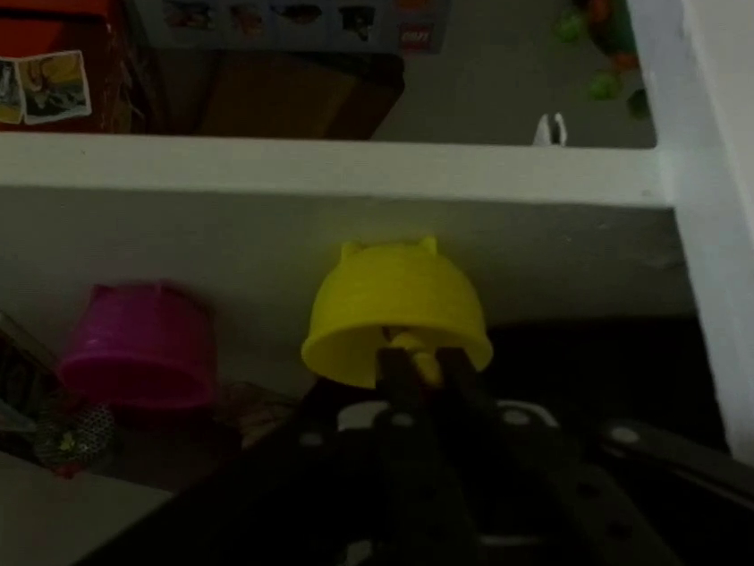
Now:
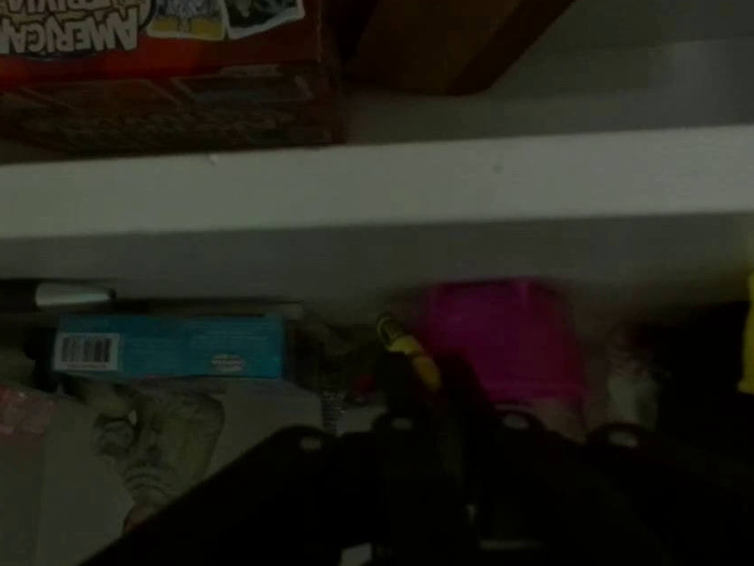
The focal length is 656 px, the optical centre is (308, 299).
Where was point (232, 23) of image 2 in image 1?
[29, 112]
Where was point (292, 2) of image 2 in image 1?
[81, 101]
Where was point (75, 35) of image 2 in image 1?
out of view
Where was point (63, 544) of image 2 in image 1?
out of view
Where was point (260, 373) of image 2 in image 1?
out of view
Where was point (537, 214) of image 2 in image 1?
[112, 188]
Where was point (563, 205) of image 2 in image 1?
[133, 183]
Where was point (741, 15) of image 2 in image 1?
hidden
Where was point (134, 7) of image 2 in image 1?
out of view
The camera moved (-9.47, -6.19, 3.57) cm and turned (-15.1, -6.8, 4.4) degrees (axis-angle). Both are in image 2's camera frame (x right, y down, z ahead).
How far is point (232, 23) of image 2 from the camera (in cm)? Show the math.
In image 1: (29, 112)
Lens distortion: small
With the camera's turn undone = (29, 112) rotated by (15.1, 6.8, -4.4) degrees = (71, -59)
Parallax in x = 71 - 232 = -161 px
Pixels from centre = 71 - 308 = -237 px
Depth = (focal length × move right - pixels from centre × move ahead) / parallax = (656 × (-9.47) - (-237) × 3.57) / (-161) = (-6212.32 - (-846.09)) / (-161) = -5366.23 / (-161) = 33.3 cm
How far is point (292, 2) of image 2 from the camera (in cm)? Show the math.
In image 1: (81, 101)
Lens distortion: small
With the camera's turn undone = (81, 101) rotated by (15.1, 6.8, -4.4) degrees = (121, -79)
Parallax in x = 121 - 292 = -171 px
Pixels from centre = 121 - 308 = -187 px
Depth = (focal length × move right - pixels from centre × move ahead) / parallax = (656 × (-9.47) - (-187) × 3.57) / (-171) = (-6212.32 - (-667.59)) / (-171) = -5544.73 / (-171) = 32.4 cm
